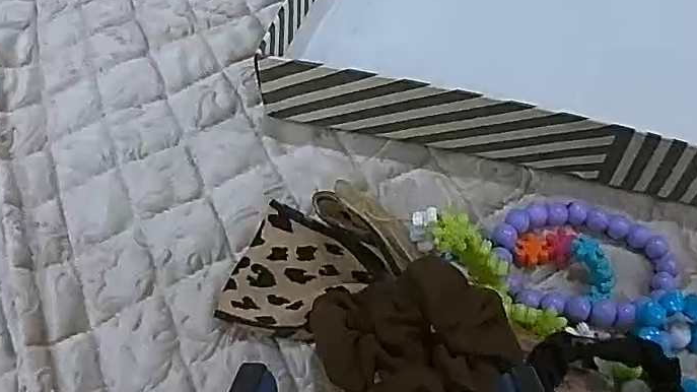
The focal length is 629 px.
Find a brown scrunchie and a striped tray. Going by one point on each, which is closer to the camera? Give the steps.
Brown scrunchie: at (413, 342), depth ~ 16.9 cm
Striped tray: at (594, 155), depth ~ 23.6 cm
Compare the depths: 16.9 < 23.6
Closer to the camera: brown scrunchie
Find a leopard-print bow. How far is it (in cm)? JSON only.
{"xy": [289, 276], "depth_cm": 21.8}
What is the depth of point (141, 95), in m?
0.28
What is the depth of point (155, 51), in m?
0.30
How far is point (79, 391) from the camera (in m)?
0.20
